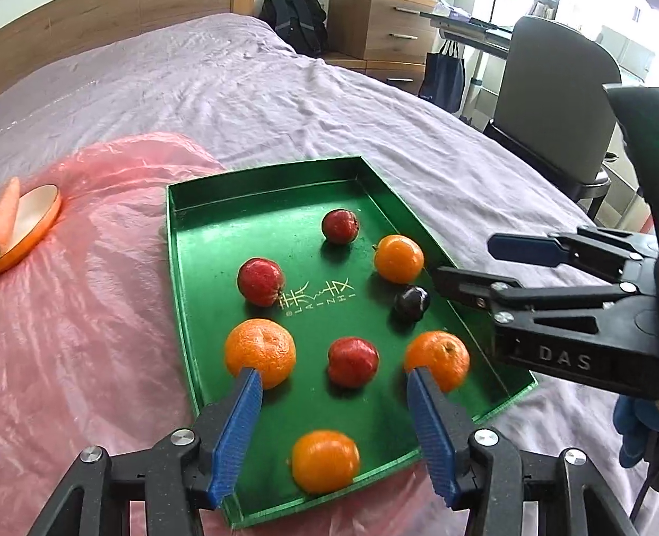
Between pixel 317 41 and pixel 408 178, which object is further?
pixel 317 41

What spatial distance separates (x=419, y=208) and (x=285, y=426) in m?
0.260

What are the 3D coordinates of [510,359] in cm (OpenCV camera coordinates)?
(7.0, 3.4, 10.8)

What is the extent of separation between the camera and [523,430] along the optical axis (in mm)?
180

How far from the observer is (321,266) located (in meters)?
0.280

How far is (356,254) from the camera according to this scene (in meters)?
0.294

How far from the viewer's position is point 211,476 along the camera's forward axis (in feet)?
0.209

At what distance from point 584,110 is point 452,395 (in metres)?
0.921

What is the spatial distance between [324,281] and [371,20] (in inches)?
61.79

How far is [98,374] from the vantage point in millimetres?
181

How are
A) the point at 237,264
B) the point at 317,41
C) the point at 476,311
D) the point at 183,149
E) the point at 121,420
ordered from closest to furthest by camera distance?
the point at 121,420, the point at 476,311, the point at 237,264, the point at 183,149, the point at 317,41

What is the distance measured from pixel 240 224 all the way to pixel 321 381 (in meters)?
0.174

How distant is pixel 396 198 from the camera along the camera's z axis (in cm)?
31.5

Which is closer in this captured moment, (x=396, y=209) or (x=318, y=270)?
(x=318, y=270)

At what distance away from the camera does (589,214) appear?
3.337 ft

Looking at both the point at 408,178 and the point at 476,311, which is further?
the point at 408,178

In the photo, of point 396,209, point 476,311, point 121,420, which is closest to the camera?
point 121,420

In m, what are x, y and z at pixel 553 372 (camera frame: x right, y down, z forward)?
(0.082, 0.037, 0.094)

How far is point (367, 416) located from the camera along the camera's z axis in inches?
7.66

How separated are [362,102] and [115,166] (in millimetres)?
449

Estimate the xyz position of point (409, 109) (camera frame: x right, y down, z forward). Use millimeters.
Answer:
(149, -301, 553)

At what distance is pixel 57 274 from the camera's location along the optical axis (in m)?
0.238

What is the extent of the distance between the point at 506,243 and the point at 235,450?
0.633 feet
